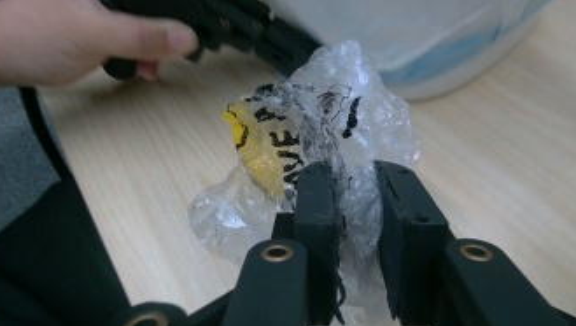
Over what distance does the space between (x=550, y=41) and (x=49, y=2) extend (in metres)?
0.319

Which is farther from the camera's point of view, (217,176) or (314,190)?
(217,176)

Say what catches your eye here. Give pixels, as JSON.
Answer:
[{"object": "crumpled clear plastic wrapper", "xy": [326, 132]}]

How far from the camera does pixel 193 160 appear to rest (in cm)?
25.4

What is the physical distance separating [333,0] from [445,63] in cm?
8.0

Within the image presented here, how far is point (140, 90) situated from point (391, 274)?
266mm

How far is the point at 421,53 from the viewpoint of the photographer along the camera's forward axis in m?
0.197

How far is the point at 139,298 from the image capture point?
0.209 meters

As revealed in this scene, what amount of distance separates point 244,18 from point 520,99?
18.3 cm

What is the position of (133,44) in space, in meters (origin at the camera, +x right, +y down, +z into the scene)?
(-0.083, -0.064, 0.215)

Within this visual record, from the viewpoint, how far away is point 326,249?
0.077 m

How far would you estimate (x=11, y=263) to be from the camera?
0.304m

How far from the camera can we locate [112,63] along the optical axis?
257 mm

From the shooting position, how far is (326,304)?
78mm

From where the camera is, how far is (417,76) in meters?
0.218

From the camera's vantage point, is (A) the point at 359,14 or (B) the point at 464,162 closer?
(A) the point at 359,14

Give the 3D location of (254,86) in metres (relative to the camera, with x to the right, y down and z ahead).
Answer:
(-0.024, -0.055, 0.281)

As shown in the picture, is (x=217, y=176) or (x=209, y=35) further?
(x=217, y=176)
